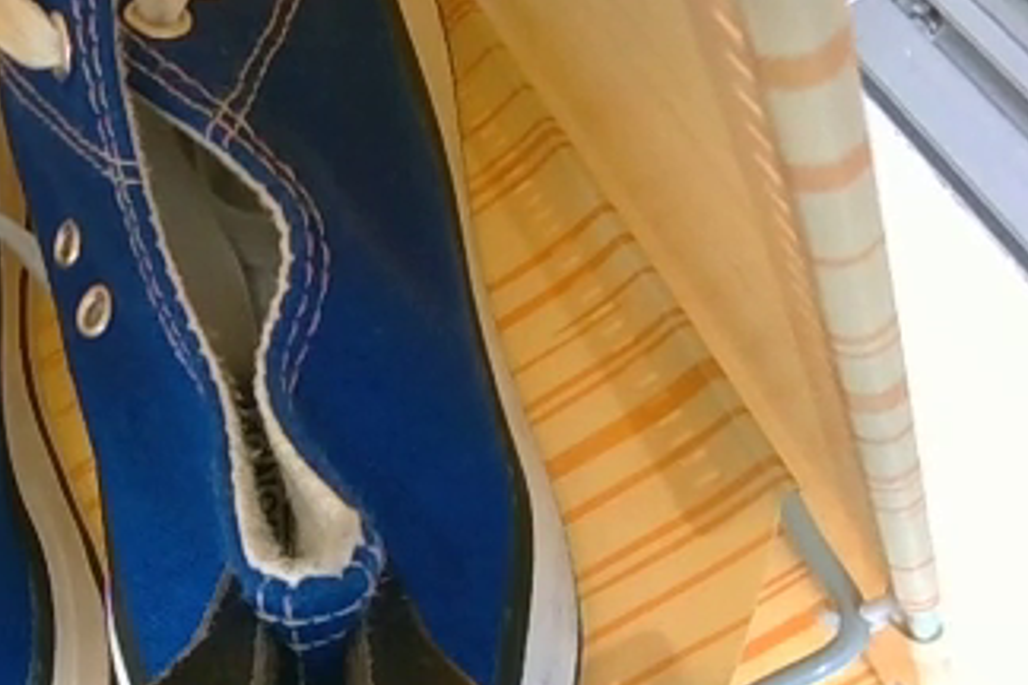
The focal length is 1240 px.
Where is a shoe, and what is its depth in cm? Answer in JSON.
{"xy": [220, 55], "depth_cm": 18.4}
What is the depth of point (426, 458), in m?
0.16
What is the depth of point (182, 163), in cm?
17.4
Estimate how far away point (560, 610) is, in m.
0.17
